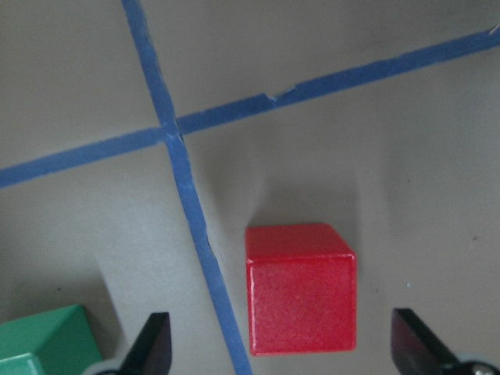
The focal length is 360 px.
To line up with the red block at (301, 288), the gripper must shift right.
